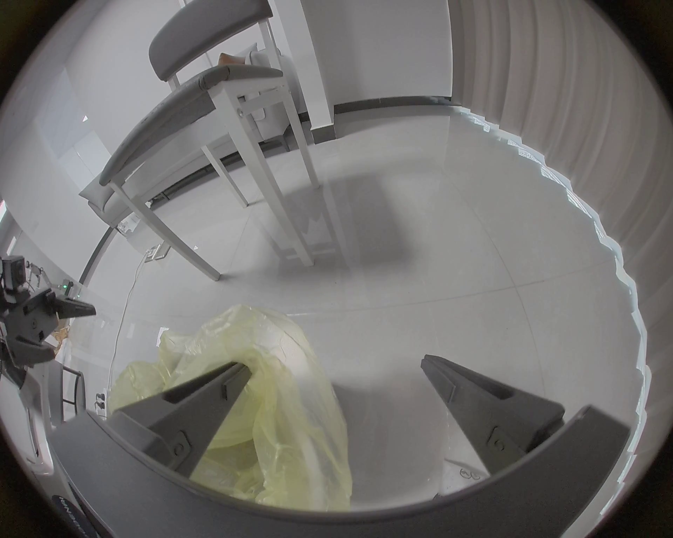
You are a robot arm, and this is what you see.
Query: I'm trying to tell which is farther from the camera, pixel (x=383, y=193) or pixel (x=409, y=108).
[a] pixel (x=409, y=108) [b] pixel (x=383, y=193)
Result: [a]
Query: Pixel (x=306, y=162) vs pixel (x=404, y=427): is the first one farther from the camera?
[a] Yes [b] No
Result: [a]
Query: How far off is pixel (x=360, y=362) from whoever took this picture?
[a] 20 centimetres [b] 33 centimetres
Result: [b]
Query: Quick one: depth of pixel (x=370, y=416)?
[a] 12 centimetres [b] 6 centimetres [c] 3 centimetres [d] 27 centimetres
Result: [d]
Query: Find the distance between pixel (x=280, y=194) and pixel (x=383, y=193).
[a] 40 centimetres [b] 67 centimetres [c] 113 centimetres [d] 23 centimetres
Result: [a]
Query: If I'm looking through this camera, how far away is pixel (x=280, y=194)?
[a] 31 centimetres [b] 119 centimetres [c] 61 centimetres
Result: [a]
